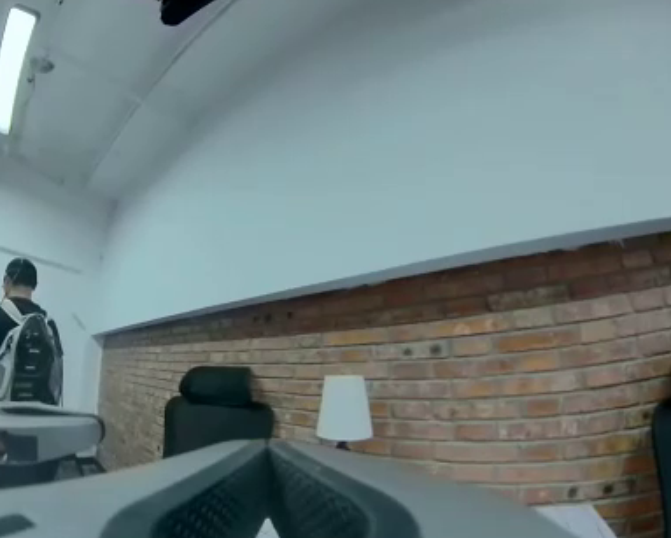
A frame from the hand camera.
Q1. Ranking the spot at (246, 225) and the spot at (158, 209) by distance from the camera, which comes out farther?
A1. The spot at (158, 209)

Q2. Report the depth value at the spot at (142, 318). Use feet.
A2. About 4.6 feet

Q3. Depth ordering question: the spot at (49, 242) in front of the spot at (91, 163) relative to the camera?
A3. Yes

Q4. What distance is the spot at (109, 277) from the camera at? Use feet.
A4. About 6.7 feet

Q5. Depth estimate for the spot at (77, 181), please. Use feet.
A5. About 7.2 feet

